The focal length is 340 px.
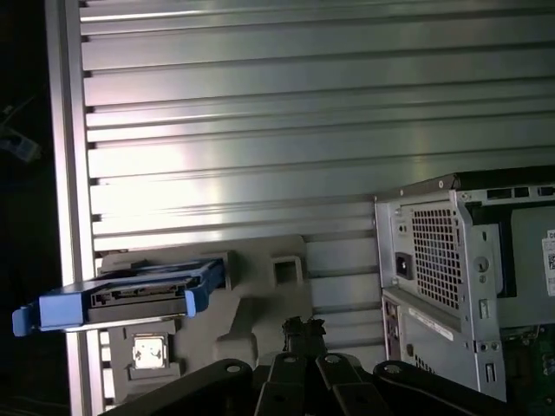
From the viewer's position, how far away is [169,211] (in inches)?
14.63

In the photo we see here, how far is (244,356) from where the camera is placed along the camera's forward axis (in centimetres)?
22.6

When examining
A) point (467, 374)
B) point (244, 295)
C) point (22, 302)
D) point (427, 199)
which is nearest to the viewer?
point (467, 374)

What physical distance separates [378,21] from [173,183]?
291mm

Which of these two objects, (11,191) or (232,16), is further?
(11,191)

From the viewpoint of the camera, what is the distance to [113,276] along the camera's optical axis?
11.79 inches

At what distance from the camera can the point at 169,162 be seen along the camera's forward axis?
1.223 ft

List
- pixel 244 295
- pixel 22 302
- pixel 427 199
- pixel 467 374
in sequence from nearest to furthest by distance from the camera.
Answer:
pixel 467 374 < pixel 427 199 < pixel 244 295 < pixel 22 302

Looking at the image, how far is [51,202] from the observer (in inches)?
45.69

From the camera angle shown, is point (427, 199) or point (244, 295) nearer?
point (427, 199)

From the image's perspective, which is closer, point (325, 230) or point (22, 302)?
point (325, 230)

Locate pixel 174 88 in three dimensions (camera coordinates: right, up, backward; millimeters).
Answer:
(-113, 136, -375)

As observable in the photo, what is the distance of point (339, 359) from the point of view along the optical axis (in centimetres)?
11.6

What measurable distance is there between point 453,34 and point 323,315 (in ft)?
1.141

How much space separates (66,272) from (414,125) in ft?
1.359

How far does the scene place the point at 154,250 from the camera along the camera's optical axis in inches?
14.39

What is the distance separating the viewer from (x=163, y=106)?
37.4 cm

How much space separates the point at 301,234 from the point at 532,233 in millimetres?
208

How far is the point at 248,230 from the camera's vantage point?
0.373 meters

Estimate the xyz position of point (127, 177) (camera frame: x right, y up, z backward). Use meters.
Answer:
(-0.164, 0.038, -0.372)

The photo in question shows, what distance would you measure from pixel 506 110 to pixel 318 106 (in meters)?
0.214

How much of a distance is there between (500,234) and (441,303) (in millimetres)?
81

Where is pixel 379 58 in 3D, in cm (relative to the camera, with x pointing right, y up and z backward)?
(11.4, 17.2, -38.1)
